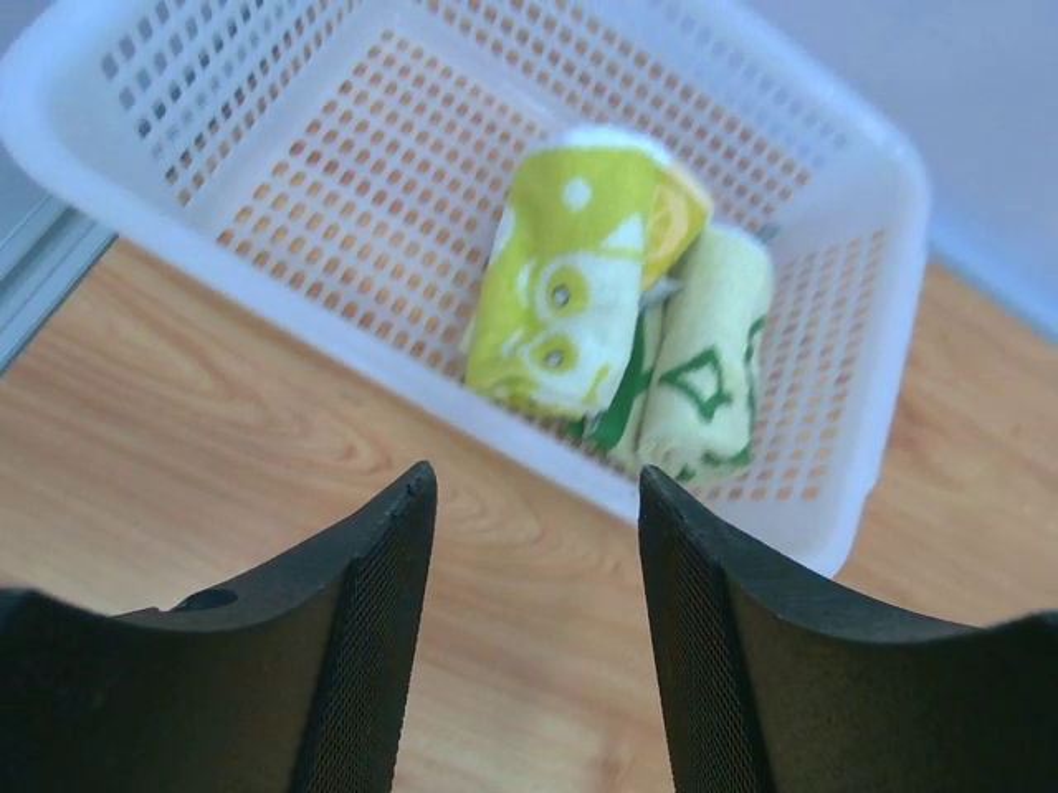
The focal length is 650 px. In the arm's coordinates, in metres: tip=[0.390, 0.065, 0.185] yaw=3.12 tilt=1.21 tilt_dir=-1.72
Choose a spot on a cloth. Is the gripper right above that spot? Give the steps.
Cloth: pixel (612, 430)
Going straight down, the gripper lands at: (415, 554)
Offset right in the image ≈ 0.087 m
Offset up in the image ≈ 0.060 m
Image right, in the arm's axes = (cos(yaw), sin(yaw)) = (cos(3.12), sin(3.12)) = (-1.000, 0.022)
Image up, in the arm's axes = (-sin(yaw), cos(yaw)) = (-0.022, -1.000)
Move = offset right × image right + offset up × image up = 0.087 × (-1.000, 0.022) + 0.060 × (-0.022, -1.000) = (-0.088, -0.058) m
Target = tip + move = (0.390, 0.065) + (-0.088, -0.058) = (0.302, 0.007) m
Length of the move = √((-0.088)² + (-0.058)²) = 0.105 m
Lined up (within 0.02 m)? 0.105 ≥ 0.02, so no
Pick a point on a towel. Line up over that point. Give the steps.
Towel: pixel (700, 417)
Going straight down, the gripper lands at: (415, 554)
Offset right in the image ≈ 0.117 m
Offset up in the image ≈ 0.061 m
Image right, in the arm's axes = (cos(yaw), sin(yaw)) = (cos(3.12), sin(3.12)) = (-1.000, 0.022)
Image up, in the arm's axes = (-sin(yaw), cos(yaw)) = (-0.022, -1.000)
Move = offset right × image right + offset up × image up = 0.117 × (-1.000, 0.022) + 0.061 × (-0.022, -1.000) = (-0.118, -0.058) m
Target = tip + move = (0.390, 0.065) + (-0.118, -0.058) = (0.272, 0.007) m
Length of the move = √((-0.118)² + (-0.058)²) = 0.131 m
Lined up before moving (within 0.02 m)? 0.131 ≥ 0.02, so no
